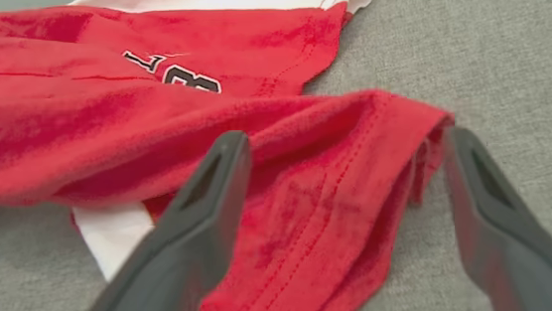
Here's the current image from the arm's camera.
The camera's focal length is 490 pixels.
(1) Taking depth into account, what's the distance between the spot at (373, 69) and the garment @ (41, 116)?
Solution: It's about 12.5 cm.
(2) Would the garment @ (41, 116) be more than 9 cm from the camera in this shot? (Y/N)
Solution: Y
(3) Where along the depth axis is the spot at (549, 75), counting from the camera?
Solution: Maybe 15.8 cm.
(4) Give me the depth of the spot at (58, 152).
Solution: Roughly 18.0 cm from the viewpoint.
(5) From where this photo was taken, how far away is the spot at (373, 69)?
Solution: About 19.5 cm.
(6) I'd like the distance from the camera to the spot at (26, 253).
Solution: Estimated at 21.6 cm.
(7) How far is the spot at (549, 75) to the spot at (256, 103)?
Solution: It comes to 10.1 cm.
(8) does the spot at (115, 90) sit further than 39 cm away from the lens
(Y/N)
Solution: N
